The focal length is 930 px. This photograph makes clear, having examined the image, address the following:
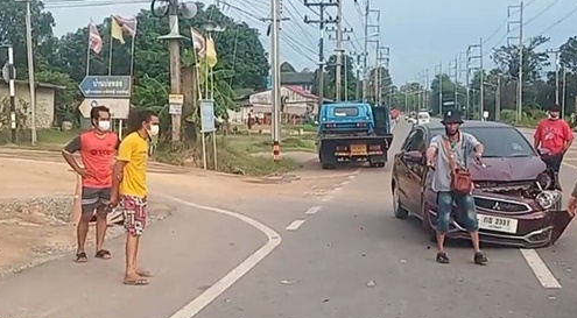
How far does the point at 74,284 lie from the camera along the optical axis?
30.8 feet

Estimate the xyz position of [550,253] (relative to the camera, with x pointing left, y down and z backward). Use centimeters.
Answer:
(-315, 114, -1105)

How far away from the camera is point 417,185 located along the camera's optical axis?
12.6 m

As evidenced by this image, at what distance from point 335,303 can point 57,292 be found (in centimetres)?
270

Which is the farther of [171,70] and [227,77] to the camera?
[227,77]

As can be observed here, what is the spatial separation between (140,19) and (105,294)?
212 ft

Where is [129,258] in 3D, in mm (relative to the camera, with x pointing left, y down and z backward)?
(1597, 999, -9425)

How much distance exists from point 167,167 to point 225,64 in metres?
47.9

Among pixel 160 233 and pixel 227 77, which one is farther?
pixel 227 77

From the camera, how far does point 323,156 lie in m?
29.1

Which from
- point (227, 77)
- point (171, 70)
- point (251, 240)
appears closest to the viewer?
point (251, 240)

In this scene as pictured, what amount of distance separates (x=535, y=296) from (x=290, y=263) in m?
3.06

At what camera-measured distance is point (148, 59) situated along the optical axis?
56.4 m

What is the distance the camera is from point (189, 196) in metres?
19.6

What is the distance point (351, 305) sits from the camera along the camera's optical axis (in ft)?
26.9

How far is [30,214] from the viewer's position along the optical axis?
15.4 metres

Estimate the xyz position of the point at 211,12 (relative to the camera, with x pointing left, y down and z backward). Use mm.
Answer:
(4513, -8626, -54507)

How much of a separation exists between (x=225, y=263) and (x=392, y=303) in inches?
115

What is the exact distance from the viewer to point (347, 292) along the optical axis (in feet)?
28.9

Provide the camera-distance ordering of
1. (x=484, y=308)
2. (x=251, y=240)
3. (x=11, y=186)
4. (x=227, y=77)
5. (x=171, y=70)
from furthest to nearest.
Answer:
(x=227, y=77)
(x=171, y=70)
(x=11, y=186)
(x=251, y=240)
(x=484, y=308)

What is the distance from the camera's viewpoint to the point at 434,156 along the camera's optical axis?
1067 centimetres

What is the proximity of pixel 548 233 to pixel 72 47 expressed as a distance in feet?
239

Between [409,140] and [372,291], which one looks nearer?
[372,291]
